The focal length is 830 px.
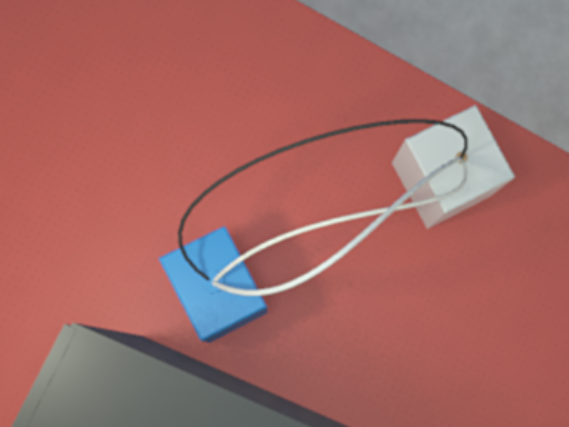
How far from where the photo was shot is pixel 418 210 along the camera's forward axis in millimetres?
1079

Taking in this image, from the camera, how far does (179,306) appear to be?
1.065 m

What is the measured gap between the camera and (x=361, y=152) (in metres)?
1.102

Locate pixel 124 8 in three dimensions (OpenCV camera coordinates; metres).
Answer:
(-0.205, -0.268, 1.132)

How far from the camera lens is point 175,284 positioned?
0.941 m

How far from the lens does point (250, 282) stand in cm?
94.1

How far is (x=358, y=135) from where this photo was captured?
1.106 meters

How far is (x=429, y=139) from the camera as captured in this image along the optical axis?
3.211ft

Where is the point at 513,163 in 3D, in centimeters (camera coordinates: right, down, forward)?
(31.0, -6.9, 110.1)

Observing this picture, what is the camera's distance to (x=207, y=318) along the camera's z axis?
93.4cm

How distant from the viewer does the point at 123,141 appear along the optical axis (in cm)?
110.1

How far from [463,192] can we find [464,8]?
116.9 cm

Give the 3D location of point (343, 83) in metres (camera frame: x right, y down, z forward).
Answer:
(0.080, -0.174, 1.118)
